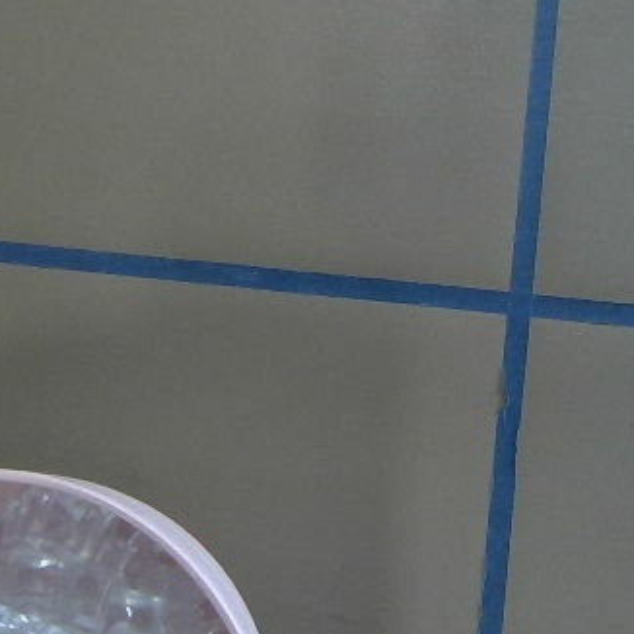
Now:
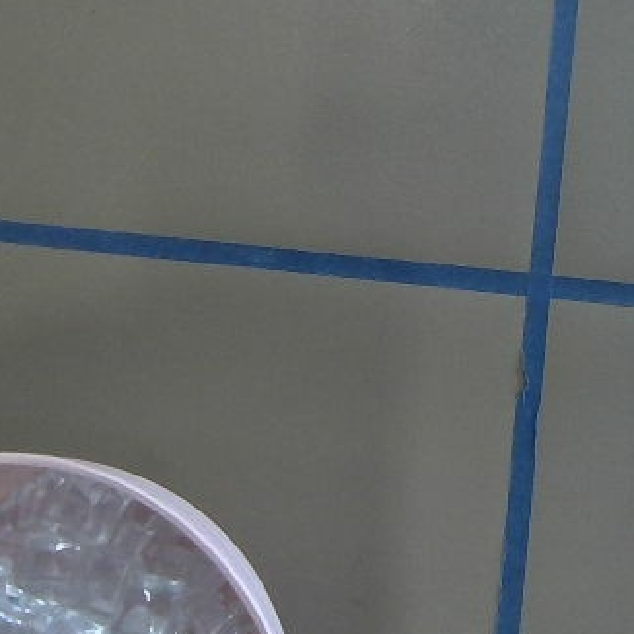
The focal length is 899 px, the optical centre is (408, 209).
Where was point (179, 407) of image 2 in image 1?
[164, 425]
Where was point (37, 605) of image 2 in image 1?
[21, 622]
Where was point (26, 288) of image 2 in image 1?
[14, 307]
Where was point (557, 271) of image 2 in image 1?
[536, 289]
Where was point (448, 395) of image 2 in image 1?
[430, 413]
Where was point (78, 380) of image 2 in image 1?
[65, 398]
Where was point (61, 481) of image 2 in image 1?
[44, 497]
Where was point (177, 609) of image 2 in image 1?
[159, 625]
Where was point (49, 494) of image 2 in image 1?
[33, 511]
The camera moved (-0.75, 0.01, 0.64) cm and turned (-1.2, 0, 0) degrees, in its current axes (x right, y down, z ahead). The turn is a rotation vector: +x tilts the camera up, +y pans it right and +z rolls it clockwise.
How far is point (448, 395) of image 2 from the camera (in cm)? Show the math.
Match in image 1: (430, 413)
Lens distortion: small
With the camera's turn undone = (430, 413) rotated by (1.2, 0, 0) degrees = (430, 393)
Shift in x = 430 − 448 = -18 px
Pixels from centre = 430 − 408 = 22 px
Depth = (focal length × move right − pixels from centre × move ahead) ÷ shift = (899 × (-0.75) − 22 × 0.64) ÷ (-18) = (-674.25 − 14.08) ÷ (-18) = -688.33 ÷ (-18) = 38.2 cm
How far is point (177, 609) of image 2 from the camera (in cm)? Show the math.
Match in image 1: (159, 625)
Lens distortion: small
With the camera's turn undone = (159, 625) rotated by (1.2, 0, 0) degrees = (161, 602)
Shift in x = 161 − 177 = -16 px
Pixels from centre = 161 − 408 = -247 px
Depth = (focal length × move right − pixels from centre × move ahead) ÷ shift = (899 × (-0.75) − (-247) × 0.64) ÷ (-16) = (-674.25 − (-158.08)) ÷ (-16) = -516.17 ÷ (-16) = 32.3 cm
